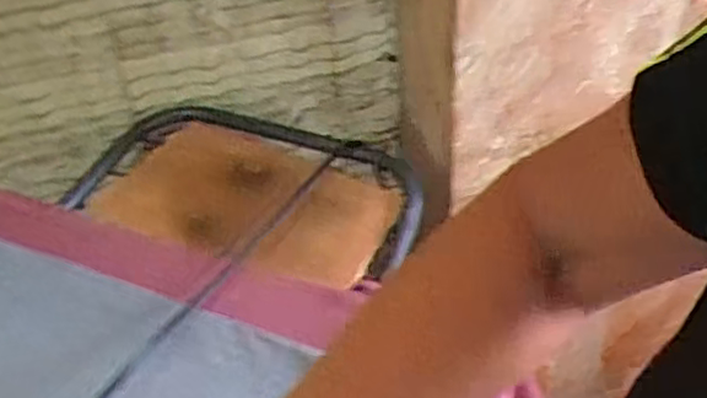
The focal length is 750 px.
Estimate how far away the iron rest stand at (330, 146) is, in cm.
65.7
